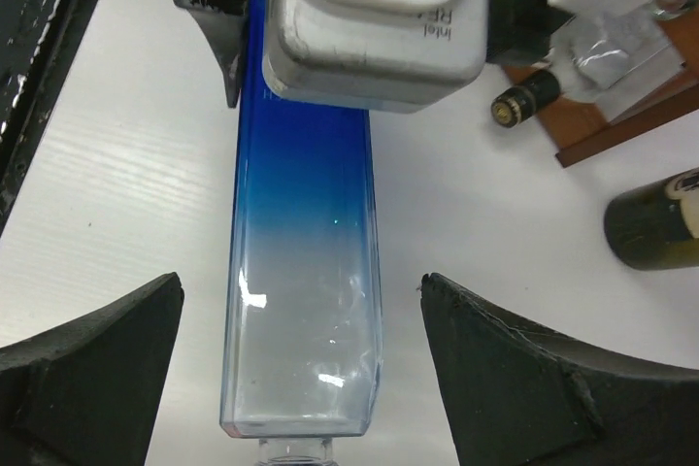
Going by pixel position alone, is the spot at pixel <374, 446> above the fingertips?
No.

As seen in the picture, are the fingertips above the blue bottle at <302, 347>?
Yes.

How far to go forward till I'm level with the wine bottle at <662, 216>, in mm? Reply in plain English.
Projected onto the approach axis, the distance from the fingertips to the wine bottle at <662, 216> comes to 131 mm.

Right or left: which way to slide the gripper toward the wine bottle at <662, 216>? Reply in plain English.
Compared with the jaws, the wine bottle at <662, 216> is off to the right.

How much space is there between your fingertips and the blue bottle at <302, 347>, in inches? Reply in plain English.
The Euclidean distance from the gripper fingertips to the blue bottle at <302, 347> is 1.1 in.

